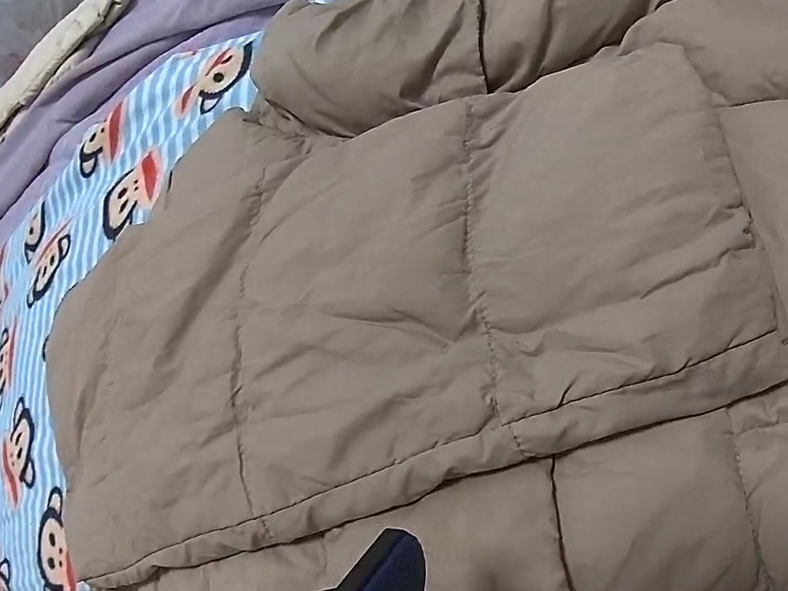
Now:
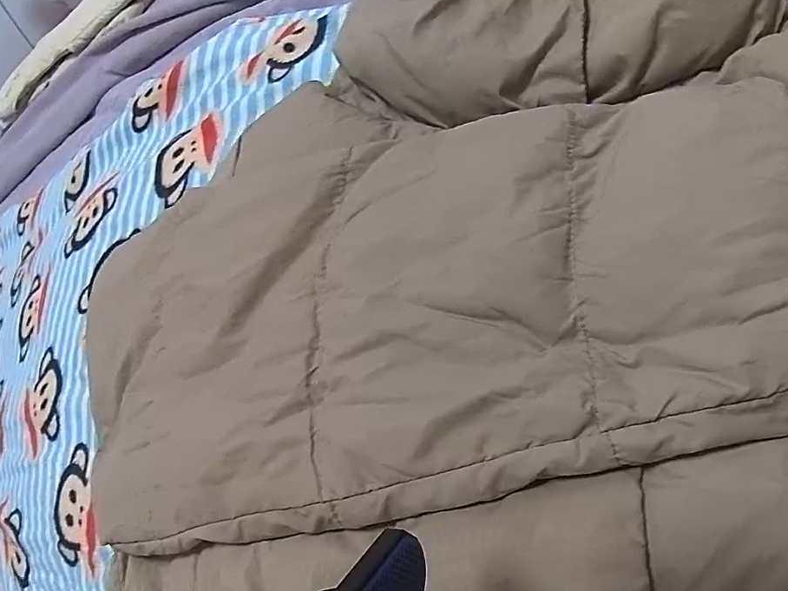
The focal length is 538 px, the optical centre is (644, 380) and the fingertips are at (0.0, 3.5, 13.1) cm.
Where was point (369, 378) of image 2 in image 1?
[287, 392]
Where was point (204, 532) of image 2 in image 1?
[158, 558]
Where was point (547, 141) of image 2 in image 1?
[444, 136]
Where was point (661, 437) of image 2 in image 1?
[565, 425]
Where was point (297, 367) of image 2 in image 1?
[224, 388]
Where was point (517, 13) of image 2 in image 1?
[415, 14]
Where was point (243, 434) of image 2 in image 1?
[183, 458]
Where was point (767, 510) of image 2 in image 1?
[689, 492]
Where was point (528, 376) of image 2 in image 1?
[430, 374]
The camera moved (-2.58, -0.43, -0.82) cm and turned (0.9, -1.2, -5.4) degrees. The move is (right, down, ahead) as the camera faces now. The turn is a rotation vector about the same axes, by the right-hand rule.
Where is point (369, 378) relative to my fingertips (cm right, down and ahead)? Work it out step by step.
In image 1: (287, 392)
Lens distortion: too large to triangulate
Depth ≈ 15.7 cm
Right of the camera ≈ -8.9 cm
Down from the camera ≈ 0.0 cm
Offset = (right, down, depth) - fingertips = (-8.9, 0.0, 15.7) - (0.0, 3.5, 13.1) = (-8.9, -3.5, 2.6) cm
Would closing now pinch that exact spot? no
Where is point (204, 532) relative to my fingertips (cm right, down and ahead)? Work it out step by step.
In image 1: (158, 558)
Lens distortion: too large to triangulate
Depth ≈ 15.1 cm
Right of the camera ≈ -17.2 cm
Down from the camera ≈ 6.0 cm
Offset = (right, down, depth) - fingertips = (-17.2, 6.0, 15.1) - (0.0, 3.5, 13.1) = (-17.2, 2.5, 2.0) cm
Would closing now pinch that exact spot? no
